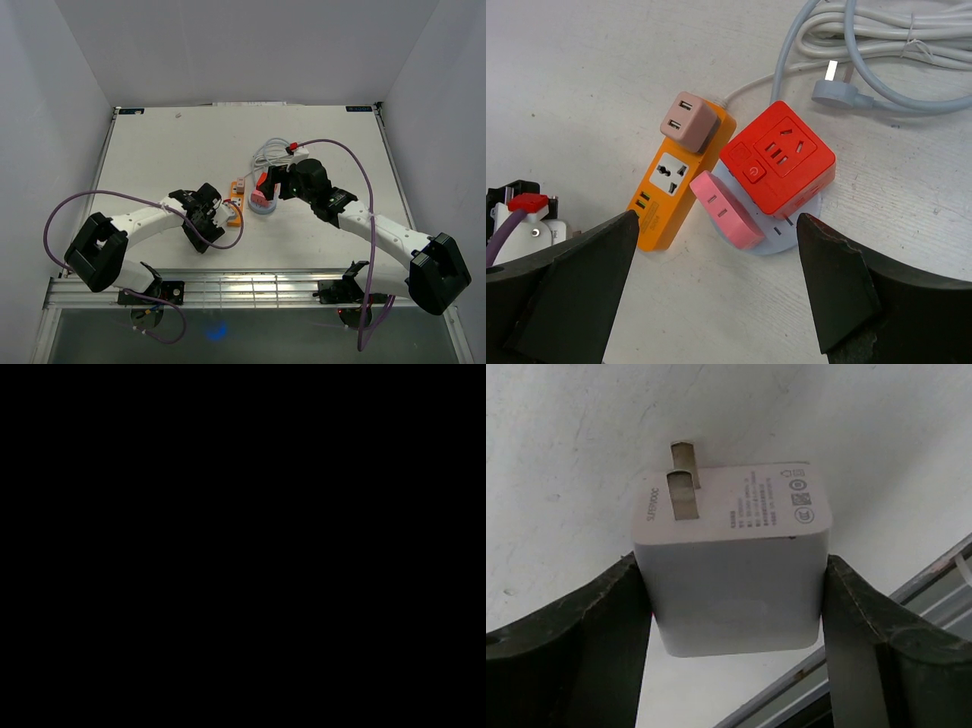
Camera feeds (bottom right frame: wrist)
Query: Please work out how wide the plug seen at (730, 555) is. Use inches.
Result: about 2.0 inches
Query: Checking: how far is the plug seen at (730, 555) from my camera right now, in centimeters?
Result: about 11.7 centimeters
